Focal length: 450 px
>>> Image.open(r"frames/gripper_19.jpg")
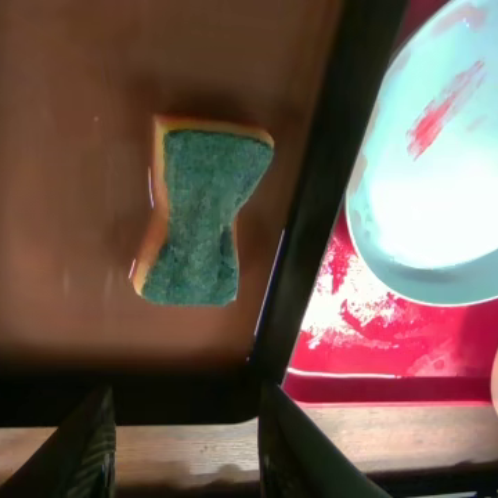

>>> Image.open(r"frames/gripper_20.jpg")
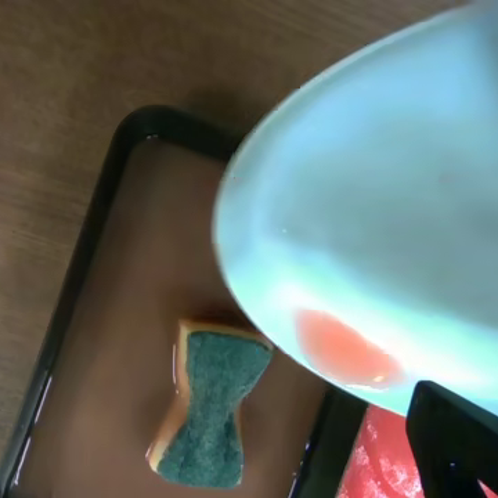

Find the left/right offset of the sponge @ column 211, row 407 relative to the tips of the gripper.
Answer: 1.1 centimetres right
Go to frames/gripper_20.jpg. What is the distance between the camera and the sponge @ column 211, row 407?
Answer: ~25.8 centimetres
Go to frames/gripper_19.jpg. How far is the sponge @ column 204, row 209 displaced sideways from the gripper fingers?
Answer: 0.6 centimetres right
